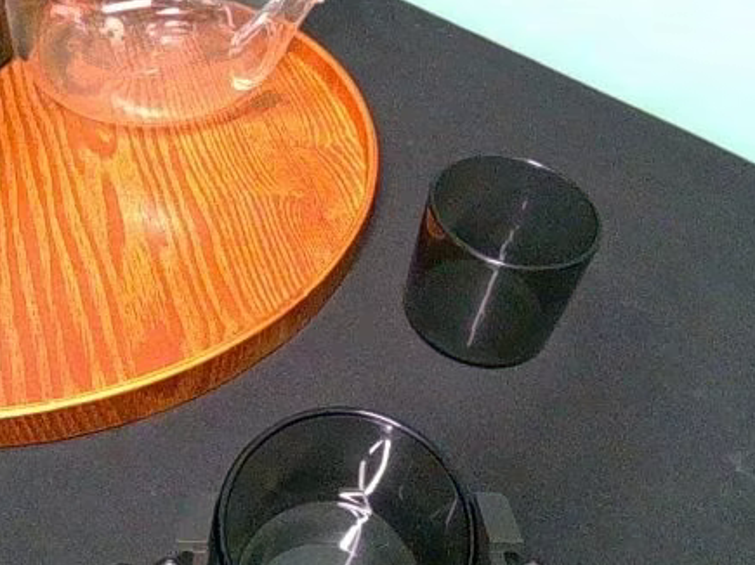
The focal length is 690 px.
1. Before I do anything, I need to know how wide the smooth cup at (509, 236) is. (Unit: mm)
The smooth cup at (509, 236): about 60 millimeters.
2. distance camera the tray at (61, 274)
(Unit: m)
Roughly 0.286 meters from the viewpoint.
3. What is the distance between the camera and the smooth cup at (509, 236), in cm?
It's 29.7 centimeters away.
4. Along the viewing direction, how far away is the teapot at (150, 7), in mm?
Estimated at 312 millimeters.
